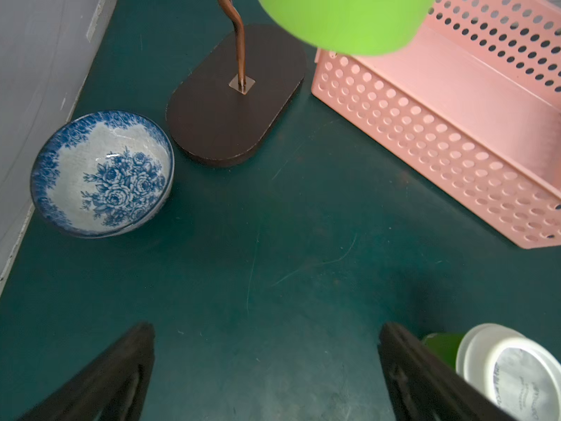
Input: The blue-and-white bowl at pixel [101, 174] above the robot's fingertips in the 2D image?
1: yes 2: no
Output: 1: yes
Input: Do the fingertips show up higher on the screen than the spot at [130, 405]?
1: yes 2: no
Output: 1: yes
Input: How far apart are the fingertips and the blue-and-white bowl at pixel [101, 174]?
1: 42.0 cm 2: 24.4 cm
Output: 2: 24.4 cm
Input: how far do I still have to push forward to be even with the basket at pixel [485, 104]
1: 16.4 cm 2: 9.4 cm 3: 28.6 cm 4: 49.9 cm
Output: 3: 28.6 cm
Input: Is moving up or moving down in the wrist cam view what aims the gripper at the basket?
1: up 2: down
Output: 1: up
